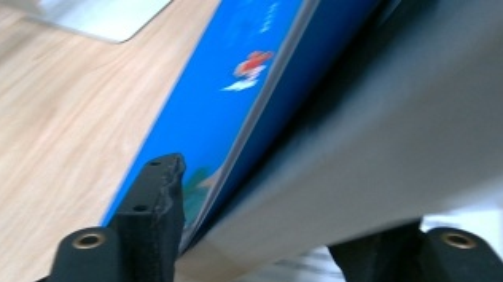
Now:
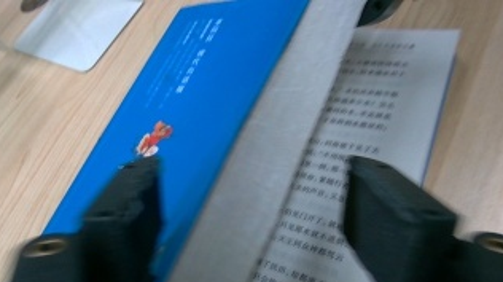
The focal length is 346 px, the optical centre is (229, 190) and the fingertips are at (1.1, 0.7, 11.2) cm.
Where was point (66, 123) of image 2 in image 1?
[101, 85]
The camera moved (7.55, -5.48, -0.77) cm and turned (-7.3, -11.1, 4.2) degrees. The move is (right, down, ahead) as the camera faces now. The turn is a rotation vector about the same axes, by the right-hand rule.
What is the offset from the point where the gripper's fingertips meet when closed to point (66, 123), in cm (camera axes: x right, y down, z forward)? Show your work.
Same point in image 1: (101, 85)
Lens distortion: small
Corrected for the turn = (101, 85) rotated by (7.3, 11.1, -4.2) degrees = (160, 49)
Parallax in x = 160 - 66 = 94 px
Pixels from centre = 160 - 229 = -69 px
Depth = (focal length × move right - pixels from centre × move ahead) / parallax = (346 × 7.55 - (-69) × (-0.77)) / 94 = (2612.3 - 53.13) / 94 = 2559.17 / 94 = 27.2 cm
Right of the camera = (x - centre x) × depth / focal length = (66 - 229) × 27.2 / 346 = -12.8 cm
Down from the camera = (y - centre y) × depth / focal length = (123 - 190) × 27.2 / 346 = -5.3 cm
From the fingertips = (right, down, depth) - fingertips = (-12.8, -5.3, 27.2) - (1.1, 0.7, 11.2) = (-13.9, -6.0, 16.0) cm
Would closing now pinch that exact spot? no
